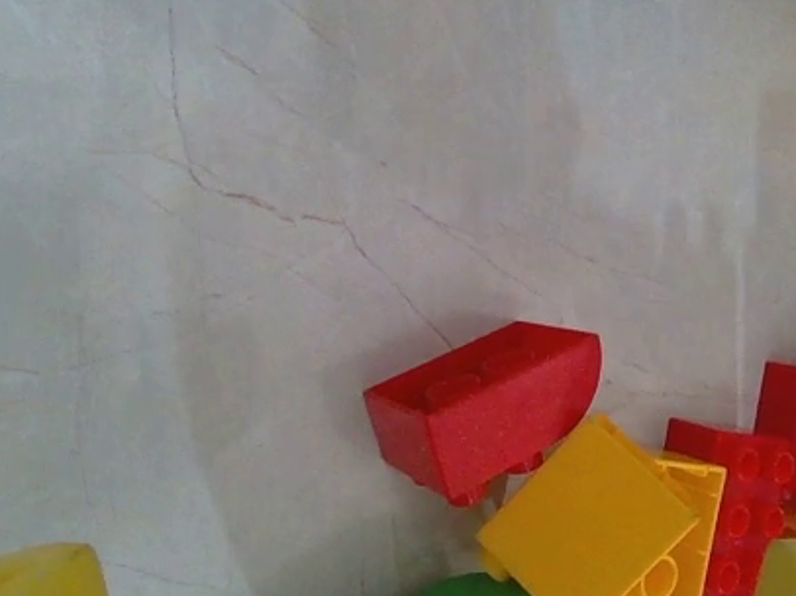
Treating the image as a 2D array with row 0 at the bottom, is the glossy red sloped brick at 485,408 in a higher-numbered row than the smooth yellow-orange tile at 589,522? Yes
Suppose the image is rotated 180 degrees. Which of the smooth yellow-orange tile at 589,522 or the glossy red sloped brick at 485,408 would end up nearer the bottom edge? The glossy red sloped brick
